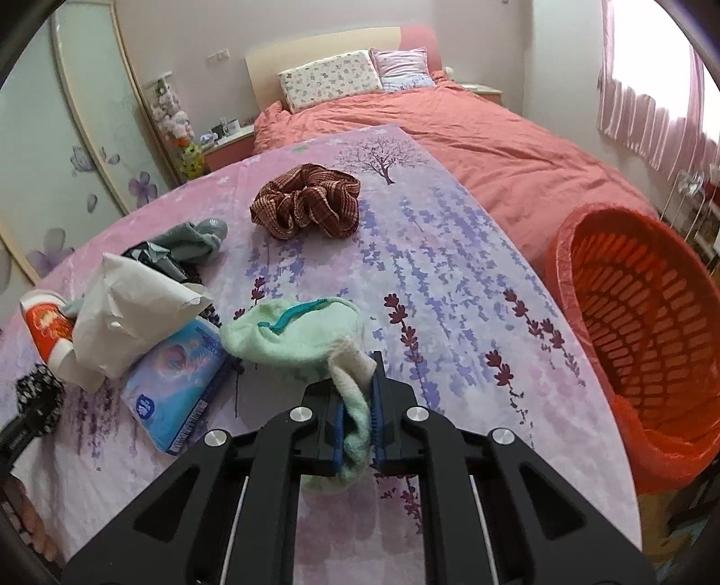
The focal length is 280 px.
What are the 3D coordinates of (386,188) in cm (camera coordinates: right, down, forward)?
(2.2, -9.0, 22.5)

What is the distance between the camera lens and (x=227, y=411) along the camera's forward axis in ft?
0.398

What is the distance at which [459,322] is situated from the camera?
135 millimetres

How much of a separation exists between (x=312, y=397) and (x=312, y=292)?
8.2 cm

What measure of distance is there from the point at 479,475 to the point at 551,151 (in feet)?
3.798

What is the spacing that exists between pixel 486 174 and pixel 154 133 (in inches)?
87.24

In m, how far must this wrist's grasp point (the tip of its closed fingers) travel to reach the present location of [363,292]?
0.047

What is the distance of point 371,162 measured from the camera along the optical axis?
26.5cm

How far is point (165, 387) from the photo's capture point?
110mm

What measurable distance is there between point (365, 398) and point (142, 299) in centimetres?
12.1

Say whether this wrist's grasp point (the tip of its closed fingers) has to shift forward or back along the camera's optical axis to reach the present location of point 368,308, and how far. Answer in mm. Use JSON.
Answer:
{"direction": "forward", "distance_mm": 20}

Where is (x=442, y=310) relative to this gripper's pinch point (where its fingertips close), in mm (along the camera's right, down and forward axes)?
(42, -28, 12)

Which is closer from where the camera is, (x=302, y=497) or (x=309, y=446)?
(x=309, y=446)

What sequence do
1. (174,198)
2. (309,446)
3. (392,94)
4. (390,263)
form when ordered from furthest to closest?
1. (392,94)
2. (174,198)
3. (390,263)
4. (309,446)

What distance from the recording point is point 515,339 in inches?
4.85

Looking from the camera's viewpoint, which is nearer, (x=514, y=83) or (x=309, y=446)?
(x=309, y=446)

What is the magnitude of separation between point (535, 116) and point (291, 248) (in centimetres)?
305.2

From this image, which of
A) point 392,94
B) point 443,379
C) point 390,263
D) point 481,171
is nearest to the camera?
point 443,379

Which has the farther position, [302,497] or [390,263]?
[390,263]

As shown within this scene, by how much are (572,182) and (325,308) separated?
902 millimetres

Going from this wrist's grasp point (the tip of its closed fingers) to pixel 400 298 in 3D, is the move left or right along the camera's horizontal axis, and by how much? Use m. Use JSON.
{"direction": "right", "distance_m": 0.021}

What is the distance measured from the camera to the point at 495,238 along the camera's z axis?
0.169 m

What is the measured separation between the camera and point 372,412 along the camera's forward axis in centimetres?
8.7

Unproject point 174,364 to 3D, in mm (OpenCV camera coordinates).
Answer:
(-97, 37, 118)

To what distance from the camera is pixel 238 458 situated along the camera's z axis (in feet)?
0.207

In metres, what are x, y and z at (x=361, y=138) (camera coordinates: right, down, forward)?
(0.002, -0.198, 0.317)

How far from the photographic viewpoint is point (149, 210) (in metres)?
0.325
